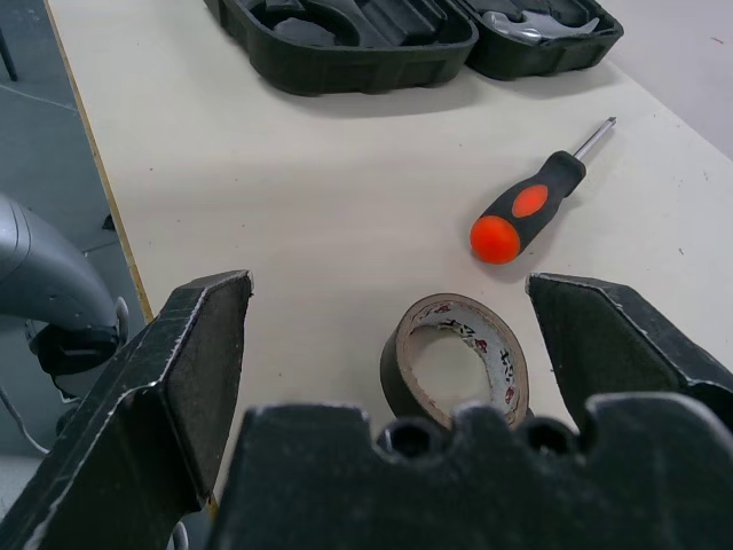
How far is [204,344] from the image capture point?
0.071 metres

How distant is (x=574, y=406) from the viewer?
0.286ft

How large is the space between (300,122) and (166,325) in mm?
167

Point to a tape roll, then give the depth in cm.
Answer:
[458, 361], 15.6 cm

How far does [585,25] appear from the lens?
313mm

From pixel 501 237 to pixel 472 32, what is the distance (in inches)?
5.68

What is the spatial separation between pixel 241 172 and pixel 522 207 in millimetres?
124

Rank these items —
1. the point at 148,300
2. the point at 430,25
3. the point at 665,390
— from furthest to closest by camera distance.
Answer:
the point at 430,25 → the point at 148,300 → the point at 665,390

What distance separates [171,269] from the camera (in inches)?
5.94

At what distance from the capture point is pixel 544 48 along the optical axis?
0.289m

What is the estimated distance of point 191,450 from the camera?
0.063m

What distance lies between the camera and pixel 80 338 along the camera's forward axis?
1.636 feet

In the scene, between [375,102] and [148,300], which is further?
[375,102]

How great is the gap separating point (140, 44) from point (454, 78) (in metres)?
0.172

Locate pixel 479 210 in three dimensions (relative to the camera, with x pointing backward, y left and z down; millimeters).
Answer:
(-206, -52, -29)

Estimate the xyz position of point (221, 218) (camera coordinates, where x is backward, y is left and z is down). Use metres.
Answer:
(-0.170, 0.053, -0.021)

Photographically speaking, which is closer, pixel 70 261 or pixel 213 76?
pixel 213 76

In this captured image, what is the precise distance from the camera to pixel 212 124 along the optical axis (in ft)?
0.657
